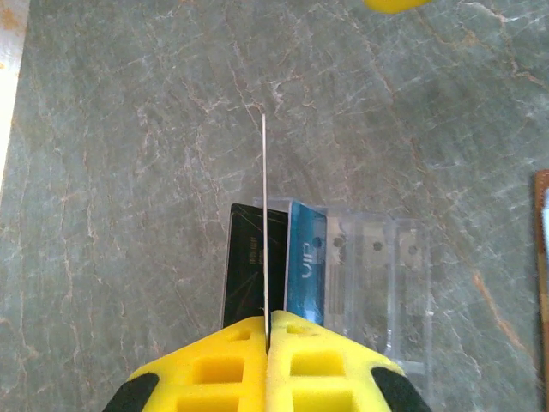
Ranking the blue card at (306, 265) and point (321, 374) by distance from the camera, which comes out farther? blue card at (306, 265)
Depth-wise, how much farther is point (98, 210) than the black card at (244, 265)? I need it in centimeters. Leave out the unit. 18
What's the range from the camera to point (158, 258)? I need it in centimeters. Leave out the unit. 33
Which is at less depth: point (239, 76) or point (403, 357)? point (403, 357)
Find the depth of point (163, 240). I need it in centimeters. Leave out the unit. 33
How far is the black card at (244, 265) from point (321, 374)? I need it in centimeters. Leave out the unit. 11
